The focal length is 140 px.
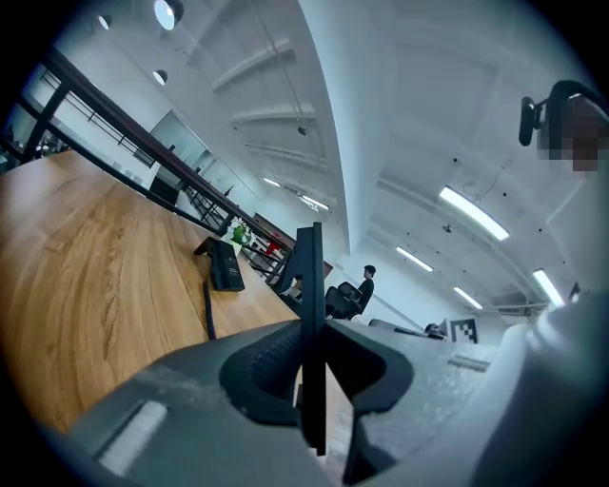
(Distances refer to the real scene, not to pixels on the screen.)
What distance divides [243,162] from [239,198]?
66.50 inches

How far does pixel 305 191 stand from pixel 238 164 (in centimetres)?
325.5

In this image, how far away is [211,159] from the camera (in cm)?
469.5

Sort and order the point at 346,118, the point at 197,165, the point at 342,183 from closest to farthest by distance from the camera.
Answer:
the point at 346,118 < the point at 342,183 < the point at 197,165

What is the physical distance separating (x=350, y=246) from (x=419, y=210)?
2084 mm

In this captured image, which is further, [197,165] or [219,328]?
[197,165]

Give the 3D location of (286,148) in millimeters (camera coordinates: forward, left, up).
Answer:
(3972, 653, 3054)

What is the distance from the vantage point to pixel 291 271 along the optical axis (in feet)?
4.977

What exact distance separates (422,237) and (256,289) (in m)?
4.386

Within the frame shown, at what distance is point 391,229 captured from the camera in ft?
13.244

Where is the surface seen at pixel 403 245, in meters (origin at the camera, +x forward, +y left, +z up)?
(4.125, -3.089, 0.011)

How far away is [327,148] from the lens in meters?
1.426

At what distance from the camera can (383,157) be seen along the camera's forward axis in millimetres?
2329

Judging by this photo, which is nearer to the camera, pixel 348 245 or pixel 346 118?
pixel 346 118

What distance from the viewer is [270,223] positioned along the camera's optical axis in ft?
17.925

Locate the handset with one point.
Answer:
[311,284]

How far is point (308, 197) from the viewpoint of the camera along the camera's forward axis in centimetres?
491.0

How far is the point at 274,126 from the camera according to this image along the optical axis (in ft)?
10.869
